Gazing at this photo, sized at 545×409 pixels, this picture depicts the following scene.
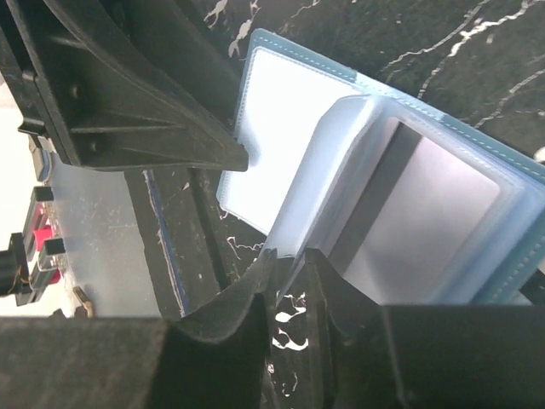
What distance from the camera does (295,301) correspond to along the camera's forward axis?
22.3 centimetres

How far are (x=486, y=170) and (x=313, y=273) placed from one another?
0.246 feet

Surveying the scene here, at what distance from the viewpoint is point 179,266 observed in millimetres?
344

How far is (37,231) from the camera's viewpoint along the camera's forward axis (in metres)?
0.80

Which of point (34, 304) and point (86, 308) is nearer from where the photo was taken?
point (86, 308)

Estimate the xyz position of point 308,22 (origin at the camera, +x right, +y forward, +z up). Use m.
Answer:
(0.019, 0.194, 0.096)

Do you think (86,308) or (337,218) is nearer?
(337,218)

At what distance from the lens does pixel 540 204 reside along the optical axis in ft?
0.38

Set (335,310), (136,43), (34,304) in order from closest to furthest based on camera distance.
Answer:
1. (335,310)
2. (136,43)
3. (34,304)

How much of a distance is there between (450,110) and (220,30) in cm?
17.6

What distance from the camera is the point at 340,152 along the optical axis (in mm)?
145

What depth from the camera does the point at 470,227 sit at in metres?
0.14

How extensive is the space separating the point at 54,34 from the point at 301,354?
0.657ft

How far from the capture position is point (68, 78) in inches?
6.17

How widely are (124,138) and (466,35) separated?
157 millimetres

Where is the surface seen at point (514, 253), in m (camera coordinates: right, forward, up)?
(0.086, 0.125, -0.017)

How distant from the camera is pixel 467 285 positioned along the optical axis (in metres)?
0.14

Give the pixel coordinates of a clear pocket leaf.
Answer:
[334,170]

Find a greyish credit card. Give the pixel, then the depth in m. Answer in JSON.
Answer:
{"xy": [432, 204], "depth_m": 0.146}
